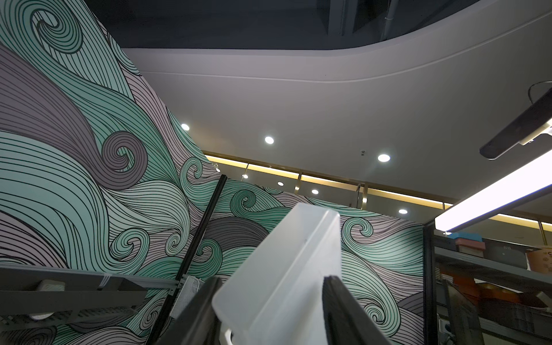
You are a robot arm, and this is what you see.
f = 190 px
Seen from the camera, the spot at <380, 45> lies at a depth of 1.26 meters.
Seen from the camera, the spot at <244, 299> lies at a depth of 0.08 meters.
Seen from the camera, the spot at <76, 314> lies at a depth of 0.42 meters.
Seen from the camera, the spot at <437, 96> lies at a depth of 1.46 meters.
